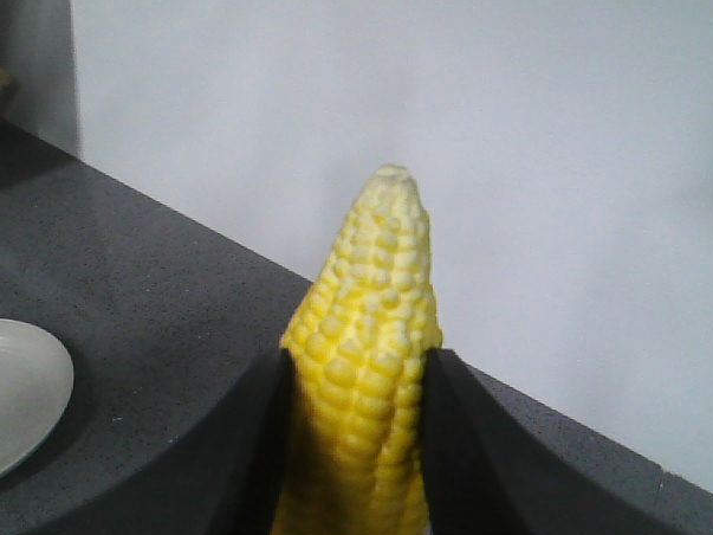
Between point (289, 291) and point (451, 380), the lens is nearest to point (451, 380).
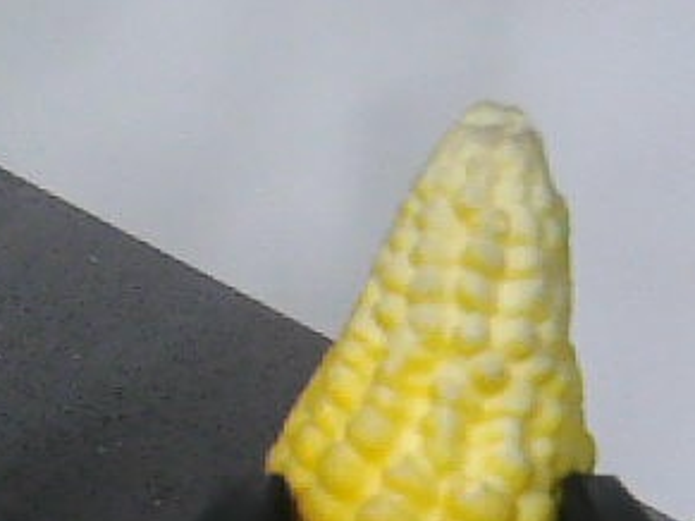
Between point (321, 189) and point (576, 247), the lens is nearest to point (576, 247).
